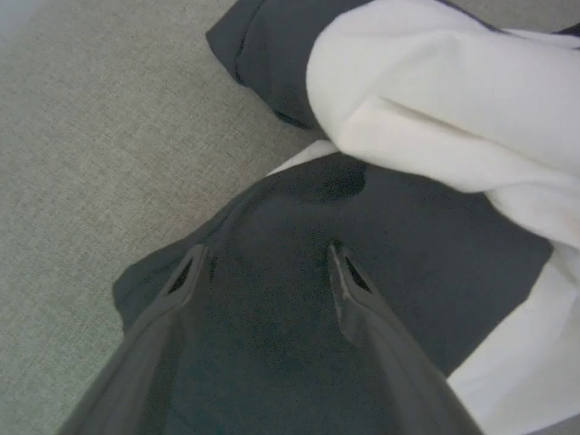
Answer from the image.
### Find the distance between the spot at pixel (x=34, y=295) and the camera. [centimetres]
The camera is 13.8 centimetres from the spot at pixel (x=34, y=295).

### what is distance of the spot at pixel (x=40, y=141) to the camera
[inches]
It's about 6.2 inches away.

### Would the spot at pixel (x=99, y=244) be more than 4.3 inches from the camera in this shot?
yes

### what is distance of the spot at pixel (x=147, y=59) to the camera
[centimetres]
Around 17.0 centimetres.

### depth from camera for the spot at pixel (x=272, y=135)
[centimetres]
About 16.7 centimetres.

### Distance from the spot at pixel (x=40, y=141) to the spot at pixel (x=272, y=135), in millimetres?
Estimated: 130 millimetres.

